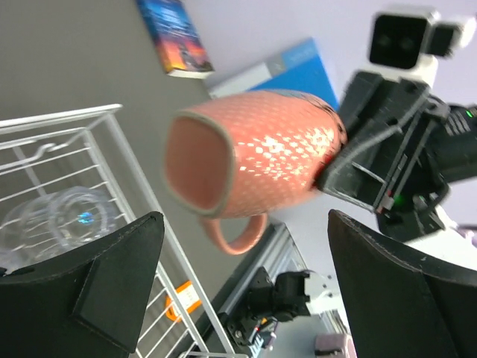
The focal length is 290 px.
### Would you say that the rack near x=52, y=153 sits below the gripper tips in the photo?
No

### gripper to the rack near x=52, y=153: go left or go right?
Left

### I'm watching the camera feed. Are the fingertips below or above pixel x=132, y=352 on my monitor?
Above

